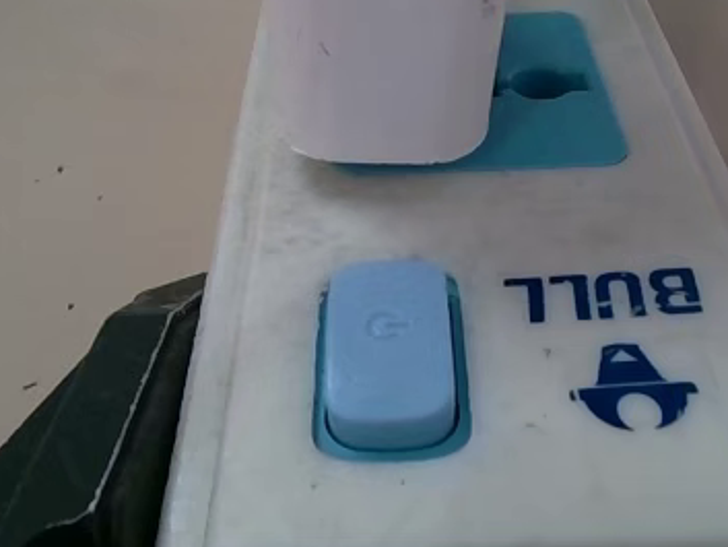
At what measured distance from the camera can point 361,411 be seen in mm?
66

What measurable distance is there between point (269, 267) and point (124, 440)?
0.072 feet

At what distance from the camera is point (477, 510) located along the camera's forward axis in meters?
0.063

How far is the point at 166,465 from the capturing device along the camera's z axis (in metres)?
0.070

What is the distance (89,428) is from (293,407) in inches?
0.65

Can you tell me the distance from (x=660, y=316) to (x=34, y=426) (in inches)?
2.14

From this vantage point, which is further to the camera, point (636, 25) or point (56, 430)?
point (636, 25)

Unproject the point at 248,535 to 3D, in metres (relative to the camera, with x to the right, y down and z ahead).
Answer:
(-0.008, 0.019, 0.062)

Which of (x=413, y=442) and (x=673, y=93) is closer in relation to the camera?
(x=413, y=442)

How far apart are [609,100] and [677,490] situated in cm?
5.0

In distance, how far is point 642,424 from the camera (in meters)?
0.066

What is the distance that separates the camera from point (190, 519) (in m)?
0.064

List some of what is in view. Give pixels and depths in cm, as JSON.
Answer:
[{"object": "blue printed logo", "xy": [619, 294], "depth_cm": 7.5}, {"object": "pale blue switch", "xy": [386, 356], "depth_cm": 6.9}]

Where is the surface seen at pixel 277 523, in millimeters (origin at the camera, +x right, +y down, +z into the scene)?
(-6, 19, 63)

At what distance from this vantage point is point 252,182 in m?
0.090

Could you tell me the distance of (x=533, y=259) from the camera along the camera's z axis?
0.257 ft

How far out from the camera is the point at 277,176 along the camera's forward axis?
0.089 metres
